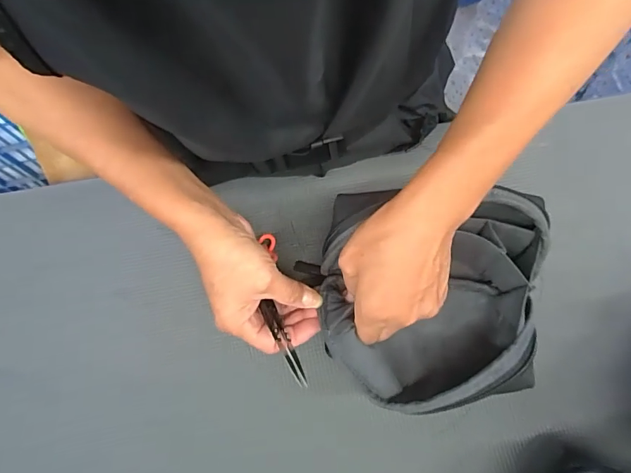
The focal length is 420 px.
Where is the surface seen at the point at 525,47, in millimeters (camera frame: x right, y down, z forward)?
(111, -100, 220)

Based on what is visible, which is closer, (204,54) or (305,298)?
(204,54)

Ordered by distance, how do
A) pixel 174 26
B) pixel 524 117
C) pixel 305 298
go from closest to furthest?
pixel 174 26, pixel 524 117, pixel 305 298

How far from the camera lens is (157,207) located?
289mm

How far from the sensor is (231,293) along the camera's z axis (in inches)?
11.33

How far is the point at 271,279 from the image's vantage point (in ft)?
0.96

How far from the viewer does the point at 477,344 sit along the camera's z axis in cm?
32.9

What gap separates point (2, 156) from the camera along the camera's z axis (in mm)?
1016

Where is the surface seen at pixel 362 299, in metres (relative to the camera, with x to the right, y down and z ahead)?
(0.030, 0.041, 0.269)

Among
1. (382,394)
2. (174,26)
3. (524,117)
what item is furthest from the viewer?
(382,394)

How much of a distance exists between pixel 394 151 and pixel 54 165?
562 millimetres

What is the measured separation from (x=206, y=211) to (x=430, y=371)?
0.667 ft

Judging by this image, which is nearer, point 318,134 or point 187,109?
point 187,109

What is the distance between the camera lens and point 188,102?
0.23 m

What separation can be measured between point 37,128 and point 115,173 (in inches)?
2.58

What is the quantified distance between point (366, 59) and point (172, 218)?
0.17 metres

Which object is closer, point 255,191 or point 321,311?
point 321,311

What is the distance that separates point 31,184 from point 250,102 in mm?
1207

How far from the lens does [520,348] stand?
0.28 m

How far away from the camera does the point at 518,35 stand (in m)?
0.23

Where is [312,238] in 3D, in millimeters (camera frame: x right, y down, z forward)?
(-3, 2, 392)

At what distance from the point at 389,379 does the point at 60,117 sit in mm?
293

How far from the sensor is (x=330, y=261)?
0.33m
